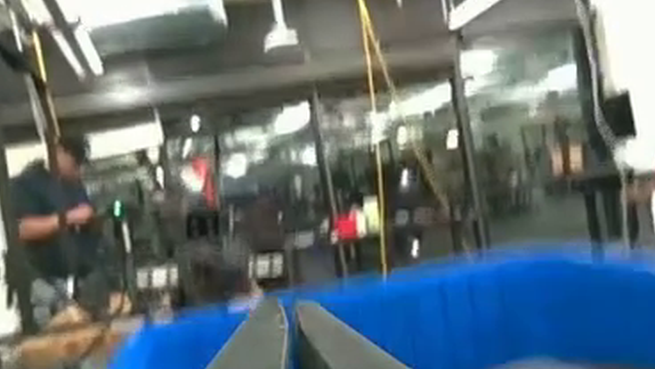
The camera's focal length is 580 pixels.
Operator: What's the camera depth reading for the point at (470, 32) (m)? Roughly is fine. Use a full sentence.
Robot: The distance between the camera and the point at (470, 32) comes out to 5.7m.
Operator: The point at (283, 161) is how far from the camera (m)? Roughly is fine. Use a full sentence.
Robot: The camera is separated from the point at (283, 161) by 5.4m.
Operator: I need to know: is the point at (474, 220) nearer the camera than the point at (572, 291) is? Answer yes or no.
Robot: No.
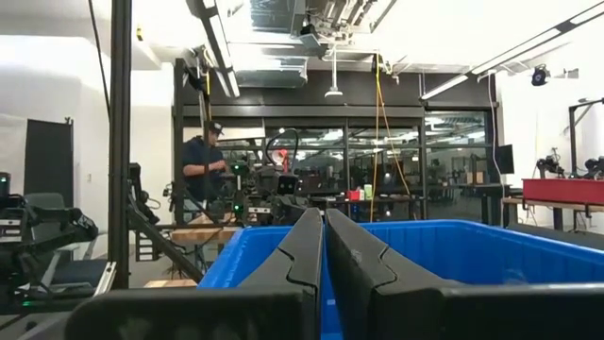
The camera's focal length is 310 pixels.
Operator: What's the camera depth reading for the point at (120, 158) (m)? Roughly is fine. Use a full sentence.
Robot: The distance between the camera and the point at (120, 158) comes out to 0.7m.
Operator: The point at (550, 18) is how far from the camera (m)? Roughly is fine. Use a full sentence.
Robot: The camera is separated from the point at (550, 18) by 2.8m.
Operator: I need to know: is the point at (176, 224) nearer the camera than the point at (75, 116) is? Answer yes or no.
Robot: Yes.
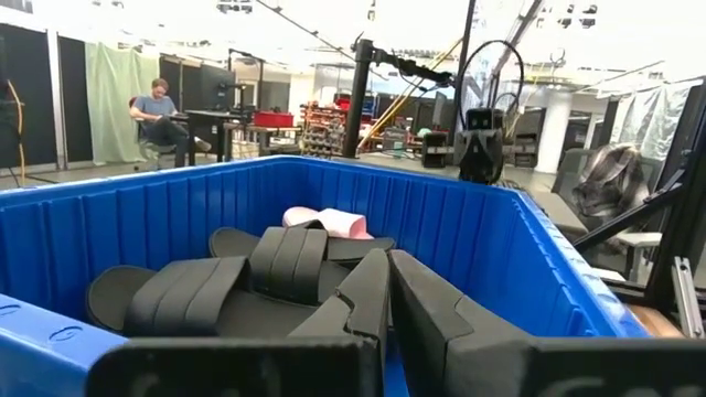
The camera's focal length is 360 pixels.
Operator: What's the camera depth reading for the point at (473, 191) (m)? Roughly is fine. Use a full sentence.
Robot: The distance between the camera and the point at (473, 191) comes out to 0.6m.
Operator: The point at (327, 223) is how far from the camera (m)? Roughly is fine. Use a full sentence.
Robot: The camera is separated from the point at (327, 223) by 0.6m.
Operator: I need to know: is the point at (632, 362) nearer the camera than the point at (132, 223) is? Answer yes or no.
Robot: Yes.
